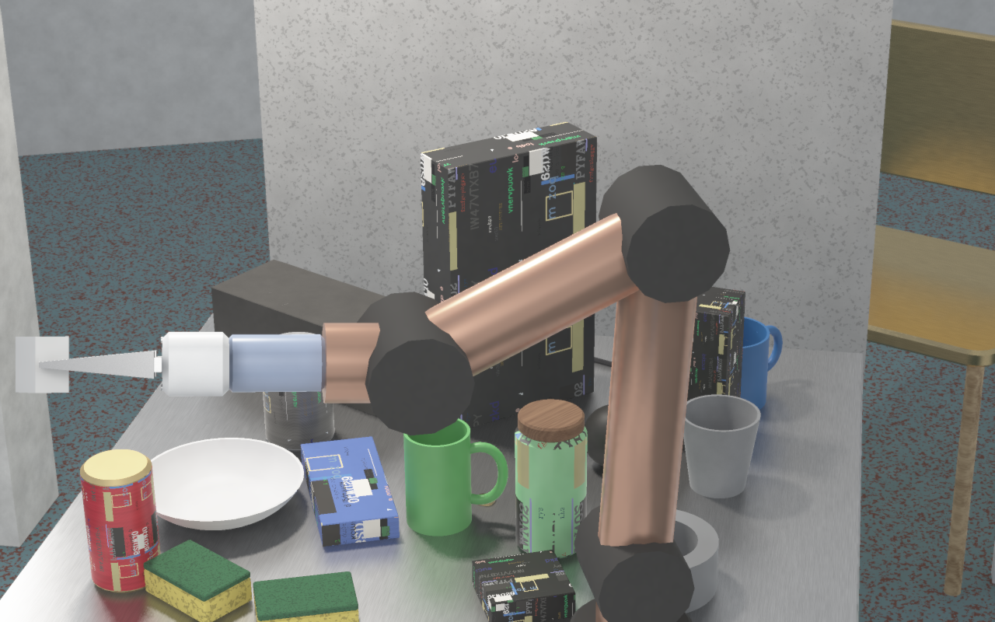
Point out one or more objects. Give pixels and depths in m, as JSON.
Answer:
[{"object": "box", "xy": [349, 491], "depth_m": 1.939}, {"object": "can", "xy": [120, 518], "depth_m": 1.783}]

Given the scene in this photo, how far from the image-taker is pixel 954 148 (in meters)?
3.420

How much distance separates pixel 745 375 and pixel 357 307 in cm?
44.0

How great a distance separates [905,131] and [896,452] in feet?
2.156

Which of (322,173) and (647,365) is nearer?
(647,365)

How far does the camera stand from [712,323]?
198.9 cm

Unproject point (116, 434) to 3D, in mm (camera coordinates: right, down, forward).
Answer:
(-754, 244, 3838)

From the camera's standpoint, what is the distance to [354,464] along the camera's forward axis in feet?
6.526

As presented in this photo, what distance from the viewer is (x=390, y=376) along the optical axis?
1.490 metres

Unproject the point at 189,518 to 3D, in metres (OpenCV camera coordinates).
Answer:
(-0.308, 0.207, 1.936)

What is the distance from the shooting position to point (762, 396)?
2.143m

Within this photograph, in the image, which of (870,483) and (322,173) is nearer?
(322,173)

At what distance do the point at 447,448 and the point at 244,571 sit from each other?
22.8cm

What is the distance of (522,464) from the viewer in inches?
72.13

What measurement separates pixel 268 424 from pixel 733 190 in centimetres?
75.3

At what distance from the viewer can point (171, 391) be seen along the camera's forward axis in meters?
1.468

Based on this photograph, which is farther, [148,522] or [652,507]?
[148,522]

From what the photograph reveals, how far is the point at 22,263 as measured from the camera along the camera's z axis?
11.083 feet
